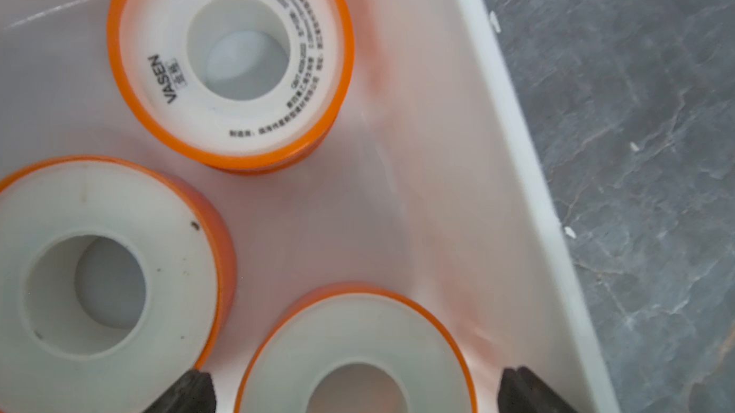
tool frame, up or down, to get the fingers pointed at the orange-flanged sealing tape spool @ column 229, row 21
up
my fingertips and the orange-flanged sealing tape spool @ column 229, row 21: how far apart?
109 mm
